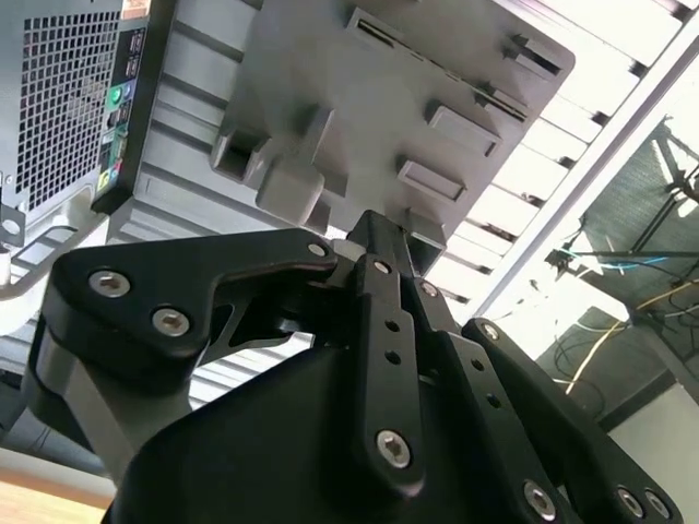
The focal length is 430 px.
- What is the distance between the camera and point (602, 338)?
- about 1.444 m
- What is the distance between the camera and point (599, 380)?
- about 1.604 m
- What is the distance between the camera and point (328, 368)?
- about 0.085 m
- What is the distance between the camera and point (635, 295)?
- about 1.365 m
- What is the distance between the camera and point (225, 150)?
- about 0.326 m
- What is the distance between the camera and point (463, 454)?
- about 0.079 m
